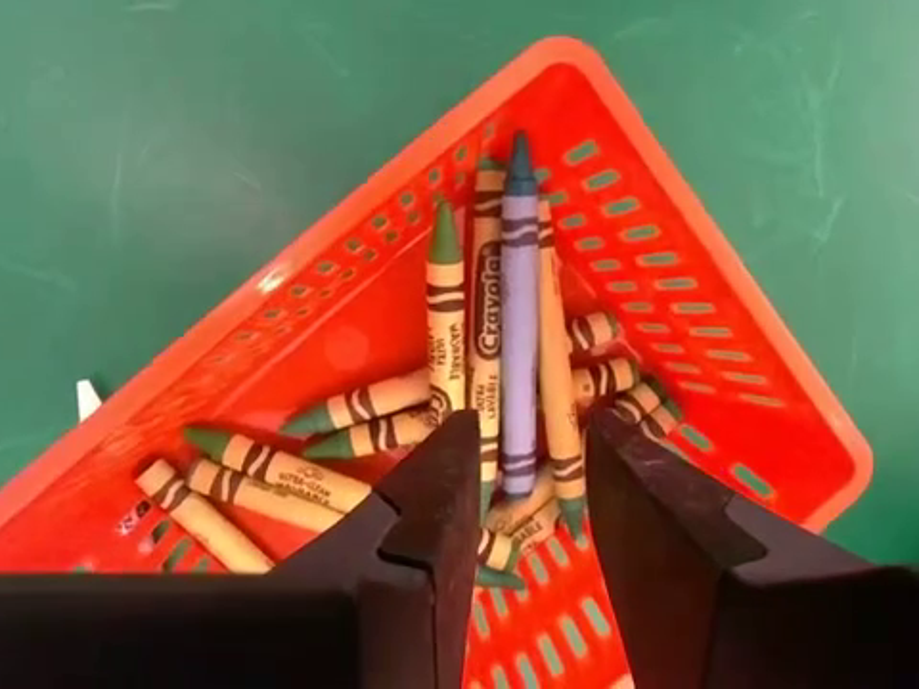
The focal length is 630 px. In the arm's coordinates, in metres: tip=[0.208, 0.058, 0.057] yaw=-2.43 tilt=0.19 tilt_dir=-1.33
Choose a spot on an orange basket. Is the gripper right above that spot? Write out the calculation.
Orange basket: at (380, 318)
Going straight down, the gripper lands at: (514, 383)
Gap right in the picture ≈ -0.034 m
Gap up in the picture ≈ 0.013 m
Picture right, in the arm's axes = (cos(yaw), sin(yaw)) = (cos(-2.43), sin(-2.43)) = (-0.757, -0.653)
Picture up, in the arm's axes = (-sin(yaw), cos(yaw)) = (0.653, -0.757)
Move = gap right × picture right + gap up × picture up = -0.034 × (-0.757, -0.653) + 0.013 × (0.653, -0.757) = (0.034, 0.012) m
Goal = tip + move = (0.208, 0.058) + (0.034, 0.012) = (0.242, 0.070) m
Distance to move = √(0.034² + 0.012²) = 0.036 m
Lined up (within 0.02 m)? 0.036 ≥ 0.02, so no
